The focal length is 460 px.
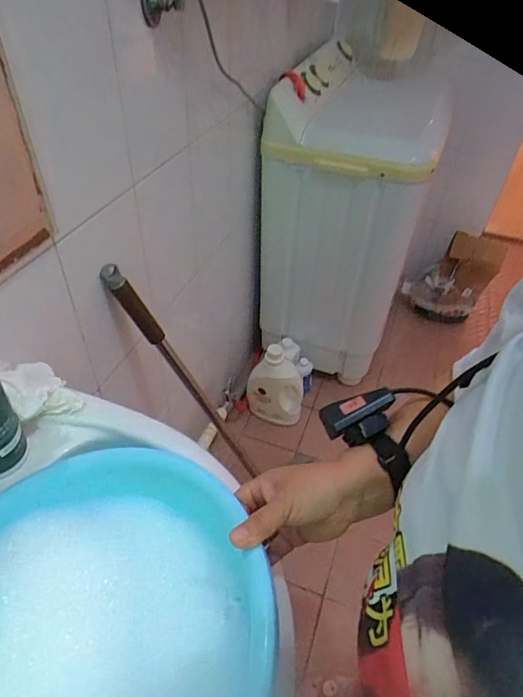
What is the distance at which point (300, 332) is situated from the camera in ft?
5.22

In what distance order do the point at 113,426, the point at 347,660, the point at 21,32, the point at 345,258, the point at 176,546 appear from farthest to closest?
the point at 345,258 → the point at 347,660 → the point at 21,32 → the point at 113,426 → the point at 176,546

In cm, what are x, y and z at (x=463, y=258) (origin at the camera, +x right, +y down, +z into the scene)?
(78.3, -34.7, 176.7)

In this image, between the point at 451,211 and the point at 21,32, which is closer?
the point at 21,32

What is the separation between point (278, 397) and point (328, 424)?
3.619 feet

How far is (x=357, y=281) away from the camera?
141.0 centimetres

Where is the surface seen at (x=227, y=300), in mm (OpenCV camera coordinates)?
(-104, -149, 1406)

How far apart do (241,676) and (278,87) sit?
3.522 feet

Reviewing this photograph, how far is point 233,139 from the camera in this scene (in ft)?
3.48

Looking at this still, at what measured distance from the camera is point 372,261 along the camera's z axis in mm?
1358

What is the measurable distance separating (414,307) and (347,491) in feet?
5.69

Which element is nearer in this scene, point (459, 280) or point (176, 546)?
point (176, 546)

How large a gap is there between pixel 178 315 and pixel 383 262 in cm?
63.9

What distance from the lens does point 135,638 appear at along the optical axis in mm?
430

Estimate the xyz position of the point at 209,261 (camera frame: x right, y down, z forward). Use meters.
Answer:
(-0.144, -0.239, 1.262)

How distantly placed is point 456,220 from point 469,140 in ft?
1.18

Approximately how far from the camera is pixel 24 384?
21.31 inches

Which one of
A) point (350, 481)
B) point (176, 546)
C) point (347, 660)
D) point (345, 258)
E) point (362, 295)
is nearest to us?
point (350, 481)

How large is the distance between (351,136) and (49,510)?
1.14m

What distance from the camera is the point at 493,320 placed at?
1931 mm

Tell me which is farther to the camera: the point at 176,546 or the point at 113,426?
the point at 113,426

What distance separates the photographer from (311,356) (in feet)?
5.50

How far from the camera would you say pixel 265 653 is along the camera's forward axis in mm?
417
